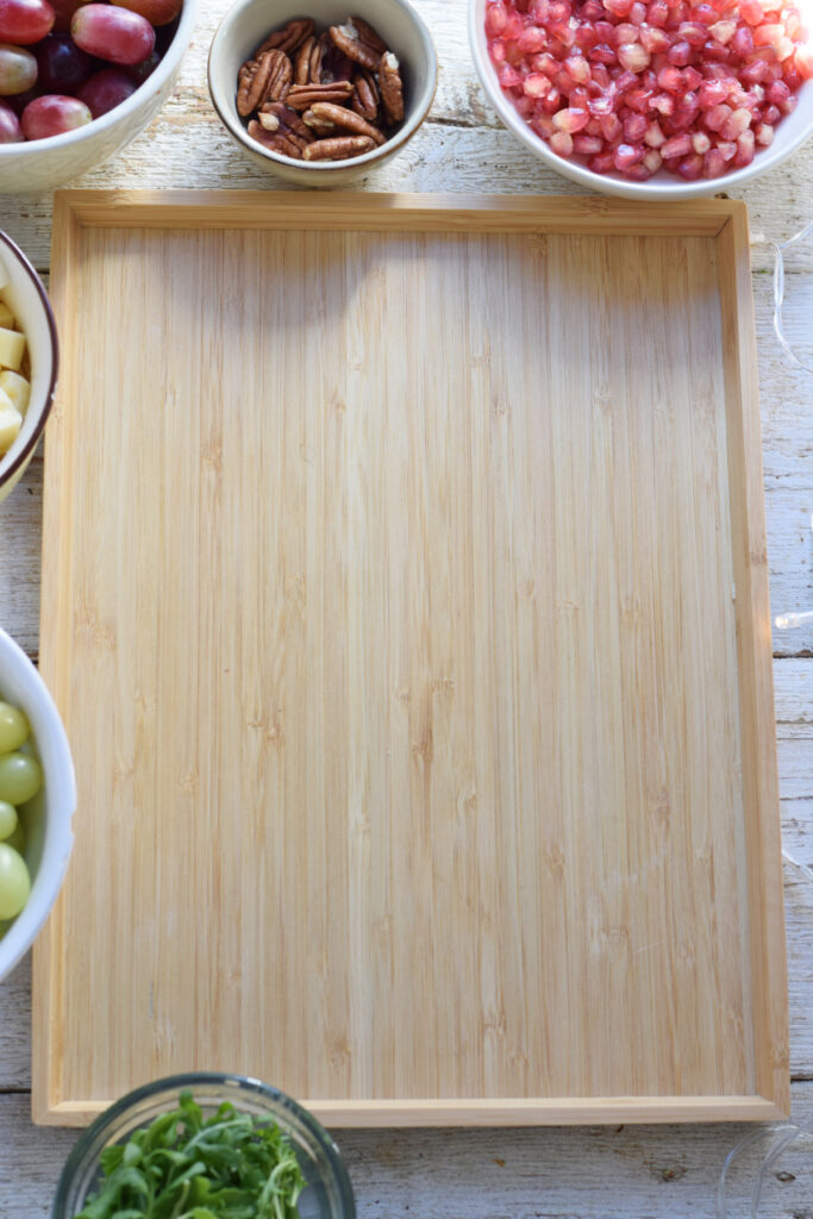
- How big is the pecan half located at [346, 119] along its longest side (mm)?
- 29mm
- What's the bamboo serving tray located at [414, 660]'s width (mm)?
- 273mm
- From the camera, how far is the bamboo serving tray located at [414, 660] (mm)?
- 640mm
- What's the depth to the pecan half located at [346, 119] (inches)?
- 25in
